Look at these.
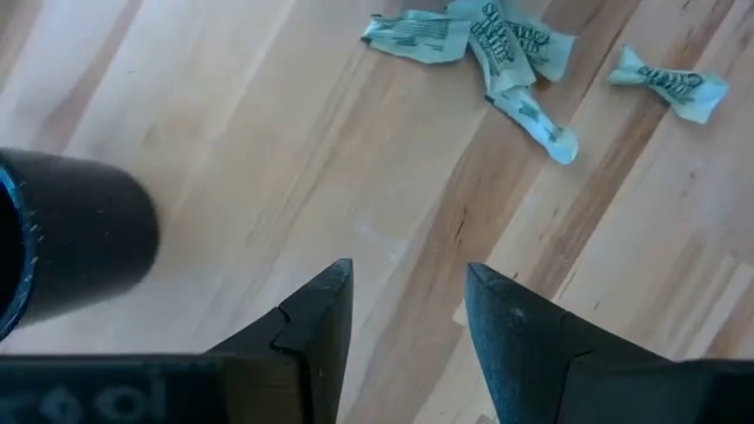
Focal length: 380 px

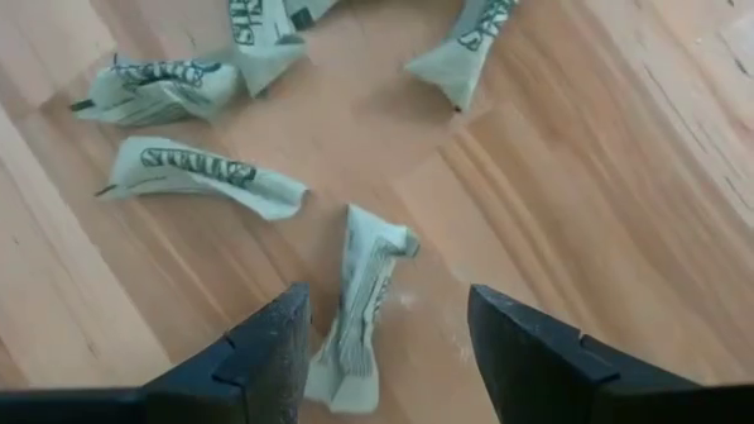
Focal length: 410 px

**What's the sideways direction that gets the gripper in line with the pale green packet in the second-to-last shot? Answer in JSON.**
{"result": "right"}

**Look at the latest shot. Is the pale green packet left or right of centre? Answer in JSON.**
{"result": "left"}

